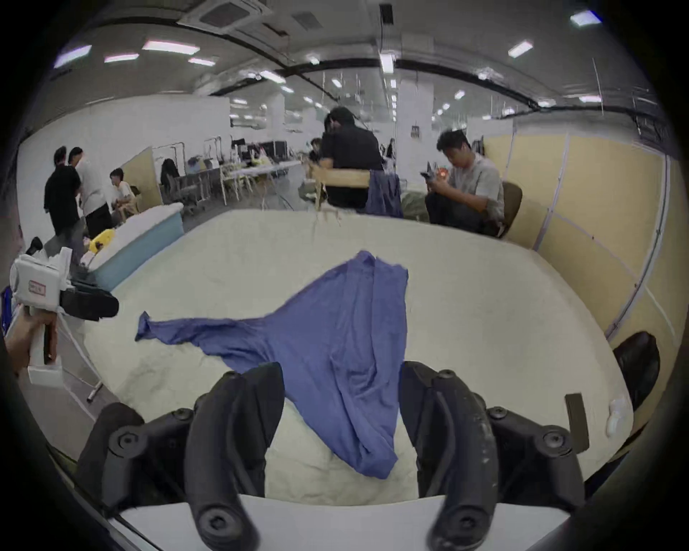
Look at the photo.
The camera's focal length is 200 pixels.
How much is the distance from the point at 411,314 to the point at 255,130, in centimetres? Somewhere around 788.1cm.
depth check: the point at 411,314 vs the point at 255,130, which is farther It would be the point at 255,130.
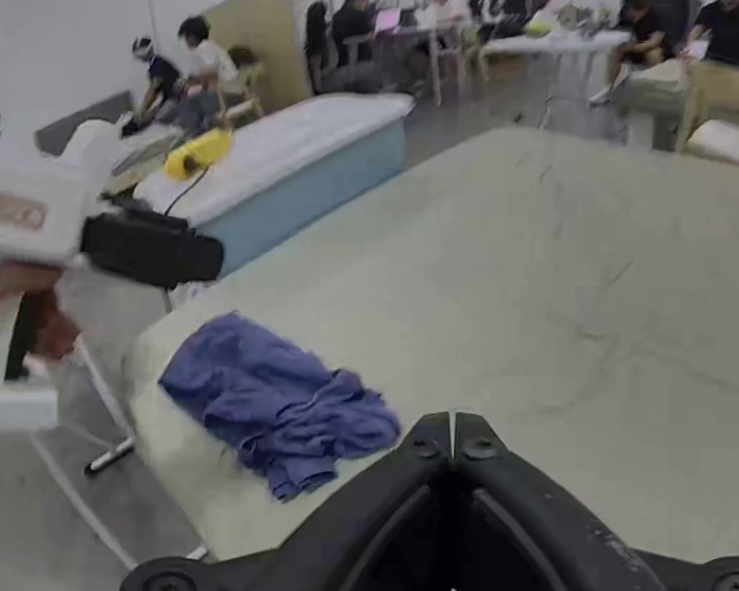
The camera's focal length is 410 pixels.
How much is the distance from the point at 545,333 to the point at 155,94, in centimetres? Somewhere around 410.3cm.
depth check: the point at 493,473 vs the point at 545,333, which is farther It would be the point at 545,333.
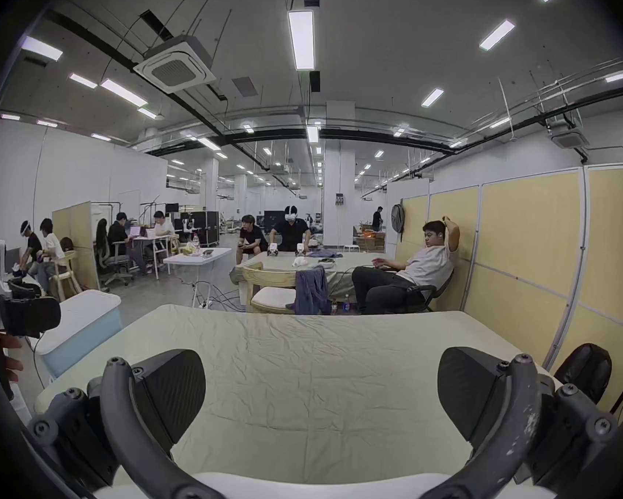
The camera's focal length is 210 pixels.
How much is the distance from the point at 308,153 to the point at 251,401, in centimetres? Somewhere around 806.8cm.
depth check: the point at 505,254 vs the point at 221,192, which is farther It would be the point at 221,192.
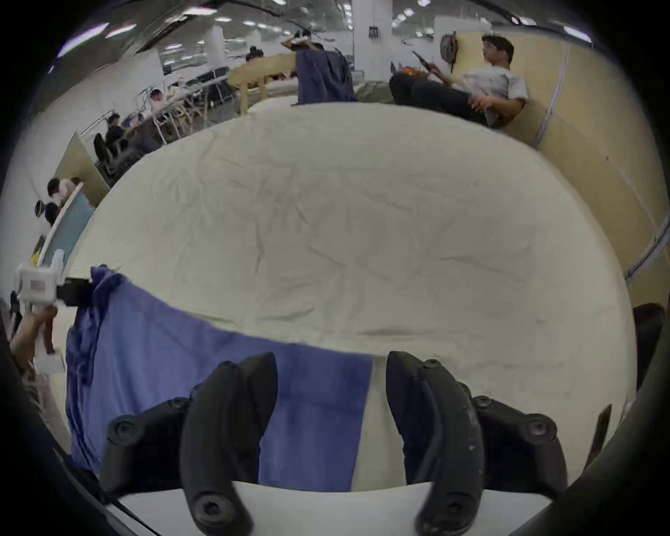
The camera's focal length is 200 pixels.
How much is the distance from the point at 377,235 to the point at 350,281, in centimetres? Somewhere around 6.2cm.
